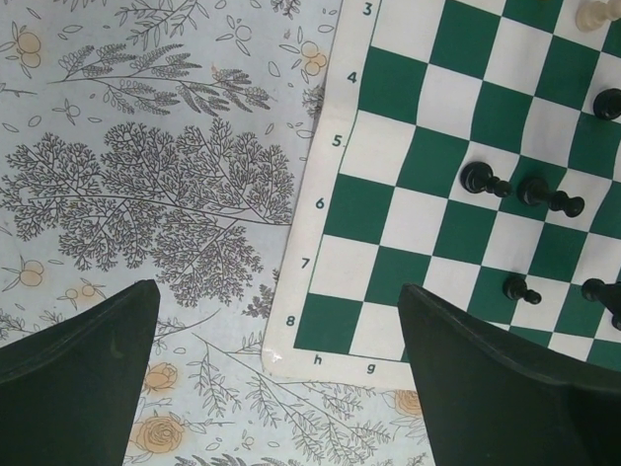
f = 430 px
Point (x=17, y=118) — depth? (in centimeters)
20.5 centimeters
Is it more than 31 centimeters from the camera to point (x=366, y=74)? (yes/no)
No
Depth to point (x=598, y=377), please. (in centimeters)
7.0 centimeters
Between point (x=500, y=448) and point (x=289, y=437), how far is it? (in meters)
0.223 meters
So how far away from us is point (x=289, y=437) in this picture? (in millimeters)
278 millimeters
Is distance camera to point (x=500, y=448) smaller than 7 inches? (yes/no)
Yes
